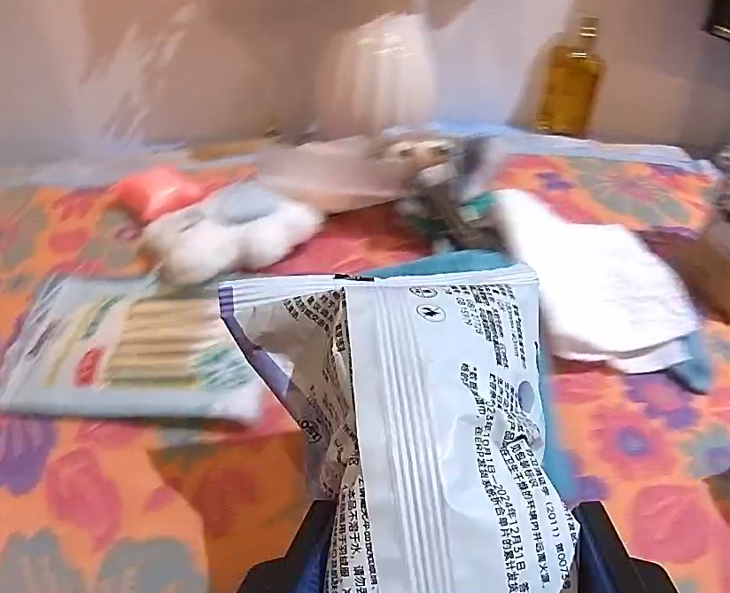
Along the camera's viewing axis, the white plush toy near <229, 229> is 27.8 centimeters out.
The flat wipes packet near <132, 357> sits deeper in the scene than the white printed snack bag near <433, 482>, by 13.0 centimeters.
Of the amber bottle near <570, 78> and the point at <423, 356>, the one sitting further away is the amber bottle near <570, 78>.
